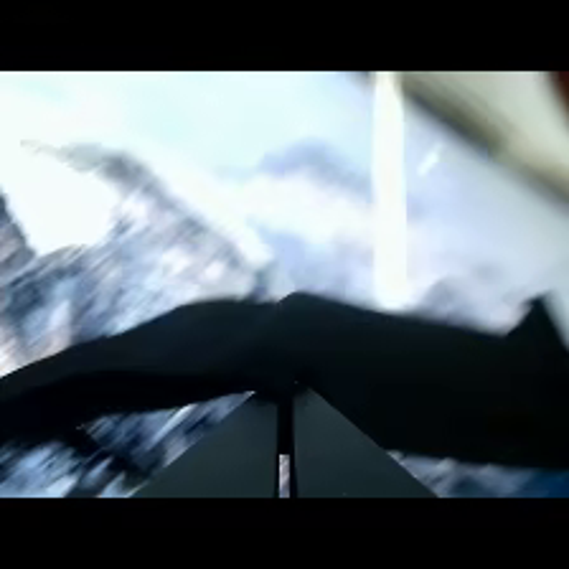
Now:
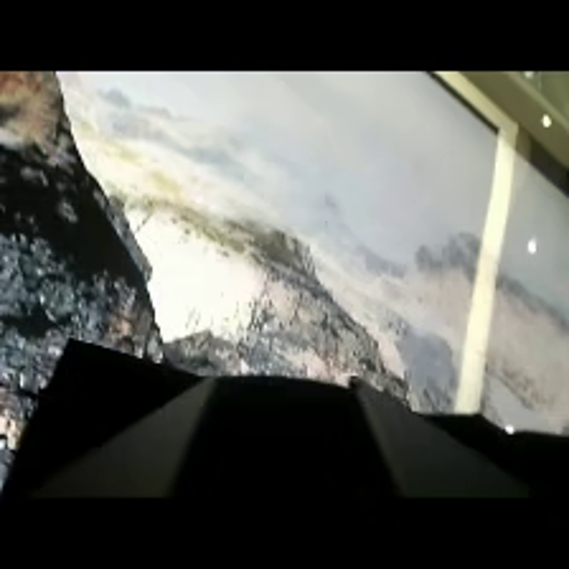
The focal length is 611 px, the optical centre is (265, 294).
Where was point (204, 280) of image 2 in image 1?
[62, 198]
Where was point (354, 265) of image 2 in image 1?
[206, 172]
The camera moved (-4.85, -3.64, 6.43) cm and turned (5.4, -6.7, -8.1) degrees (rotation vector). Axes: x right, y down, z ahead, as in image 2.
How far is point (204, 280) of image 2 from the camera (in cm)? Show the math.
Same point in image 1: (62, 198)
Lens distortion: small
Corrected for the turn = (62, 198) rotated by (-5.4, 6.7, 8.1) degrees = (151, 237)
Disparity in x = 151 − 204 = -53 px
Pixels from centre = 151 − 265 = -114 px
Depth = (focal length × move right − pixels from centre × move ahead) / disparity = (611 × (-4.85) − (-114) × 6.43) / (-53) = (-2963.35 − (-733.02)) / (-53) = -2230.33 / (-53) = 42.1 cm
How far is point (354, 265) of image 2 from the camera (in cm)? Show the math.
Same point in image 1: (206, 172)
Lens distortion: small
Corrected for the turn = (206, 172) rotated by (-5.4, 6.7, 8.1) degrees = (291, 229)
Disparity in x = 291 − 354 = -63 px
Pixels from centre = 291 − 265 = 26 px
Depth = (focal length × move right − pixels from centre × move ahead) / disparity = (611 × (-4.85) − 26 × 6.43) / (-63) = (-2963.35 − 167.18) / (-63) = -3130.53 / (-63) = 49.7 cm
